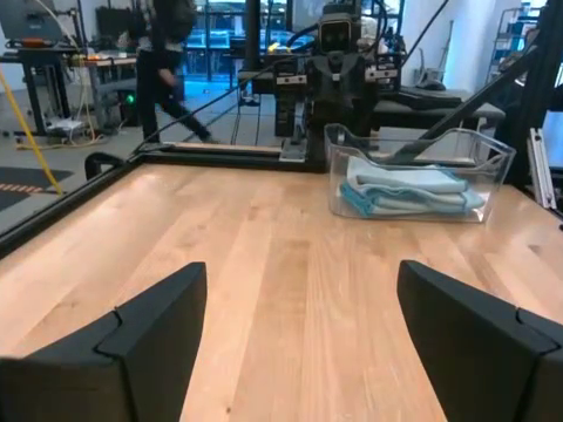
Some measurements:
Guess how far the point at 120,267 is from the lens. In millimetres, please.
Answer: 416 mm
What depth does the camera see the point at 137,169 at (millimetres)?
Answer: 735 mm
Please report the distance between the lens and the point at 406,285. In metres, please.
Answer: 0.102 m
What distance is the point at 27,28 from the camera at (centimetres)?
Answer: 355.8 cm
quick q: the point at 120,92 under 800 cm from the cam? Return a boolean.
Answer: true
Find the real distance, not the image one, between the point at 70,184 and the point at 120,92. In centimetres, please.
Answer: 214.6 cm
